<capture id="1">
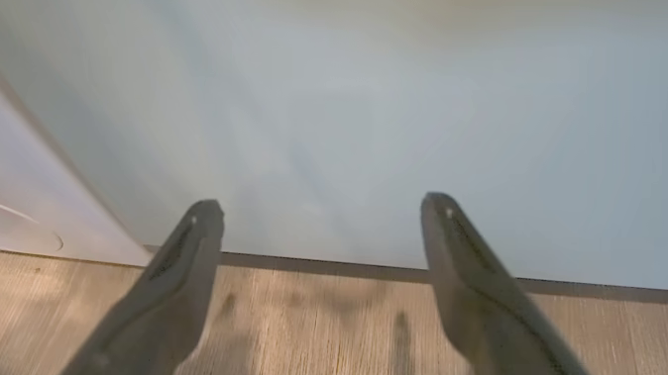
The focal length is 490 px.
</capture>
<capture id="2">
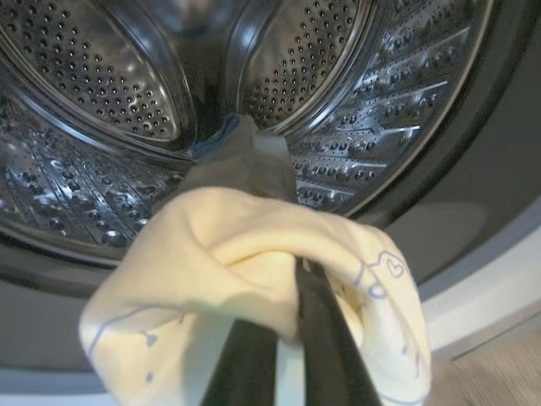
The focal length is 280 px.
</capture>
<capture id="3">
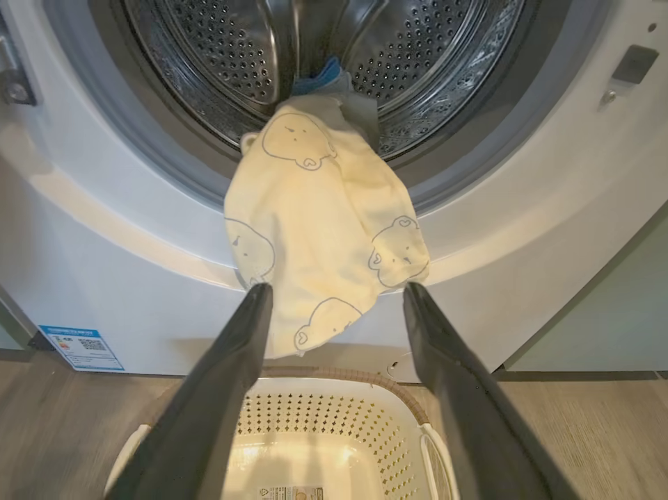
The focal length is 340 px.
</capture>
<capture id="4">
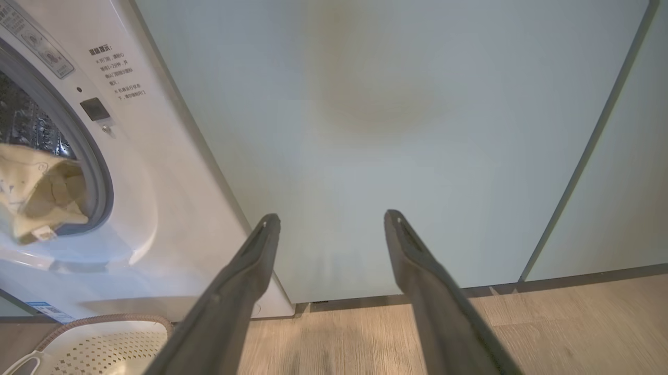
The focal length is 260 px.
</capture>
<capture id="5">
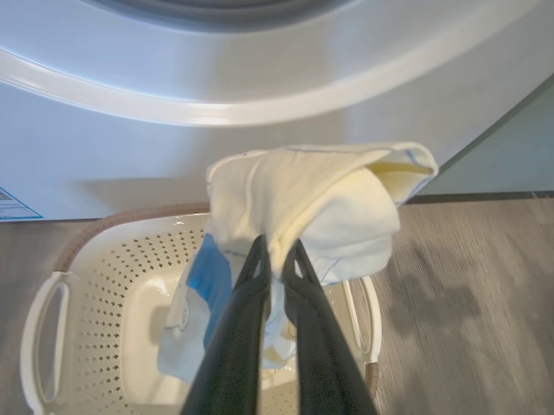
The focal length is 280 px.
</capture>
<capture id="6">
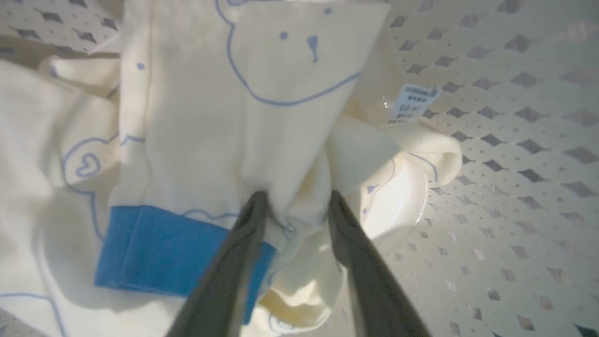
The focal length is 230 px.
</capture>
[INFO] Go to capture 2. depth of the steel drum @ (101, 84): 39.9 cm
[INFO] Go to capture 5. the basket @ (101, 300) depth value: 34.2 cm
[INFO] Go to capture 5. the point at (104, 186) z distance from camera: 33.0 cm
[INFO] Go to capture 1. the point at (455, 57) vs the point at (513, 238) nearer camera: The point at (455, 57)
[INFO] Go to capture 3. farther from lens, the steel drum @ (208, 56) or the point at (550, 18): The steel drum @ (208, 56)
